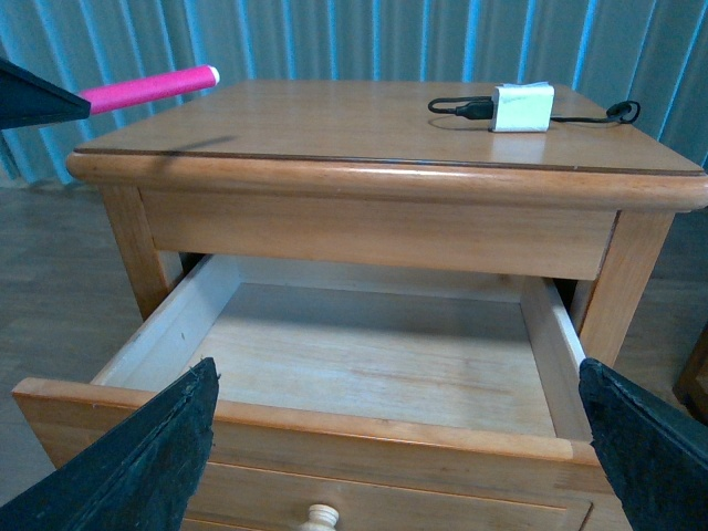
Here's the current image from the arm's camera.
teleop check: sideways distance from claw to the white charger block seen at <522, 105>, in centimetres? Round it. right: 13
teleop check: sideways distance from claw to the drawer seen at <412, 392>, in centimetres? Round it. right: 4
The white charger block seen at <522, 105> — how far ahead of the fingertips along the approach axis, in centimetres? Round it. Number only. 30
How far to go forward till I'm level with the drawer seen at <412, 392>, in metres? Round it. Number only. 0.20
